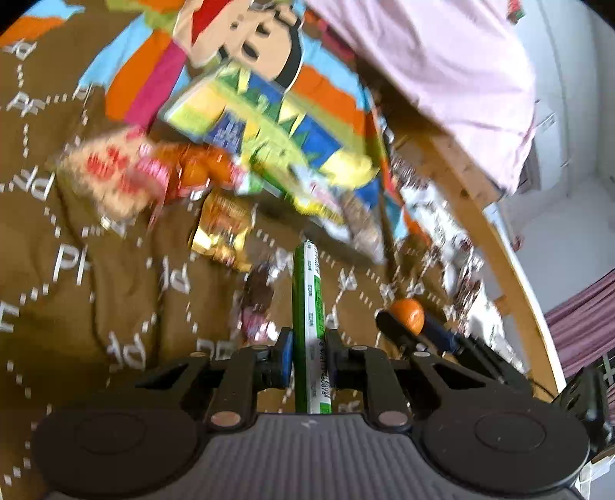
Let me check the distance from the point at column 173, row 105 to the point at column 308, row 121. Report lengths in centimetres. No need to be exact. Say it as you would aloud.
Twenty-six centimetres.
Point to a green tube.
column 309, row 308
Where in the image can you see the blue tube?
Not in the image.
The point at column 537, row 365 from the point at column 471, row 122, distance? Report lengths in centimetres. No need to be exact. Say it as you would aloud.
Seventy-one centimetres.
